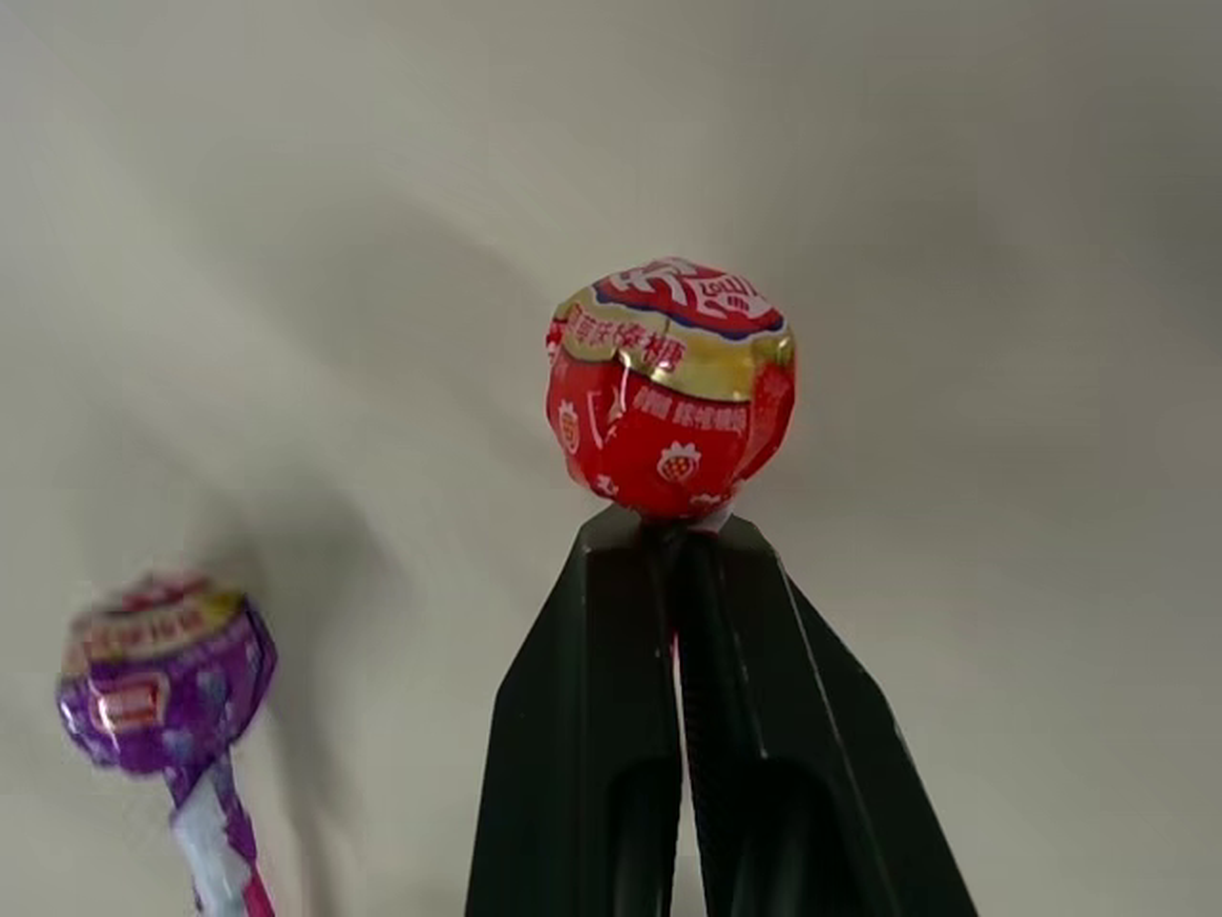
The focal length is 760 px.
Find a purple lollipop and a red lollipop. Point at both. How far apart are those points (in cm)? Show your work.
Purple lollipop: pixel (163, 671), depth: about 12.0 cm
Red lollipop: pixel (673, 390), depth: about 7.6 cm
Gap across the image: about 8.9 cm
Depth gap = 12.0 - 7.6 = 4.4 cm
Total distance = sqrt(gap across the image^2 + depth gap^2) = sqrt(8.9^2 + 4.4^2) = 9.9 cm
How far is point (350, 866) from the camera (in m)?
0.14
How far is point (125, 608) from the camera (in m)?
0.13
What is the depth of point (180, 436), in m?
0.13
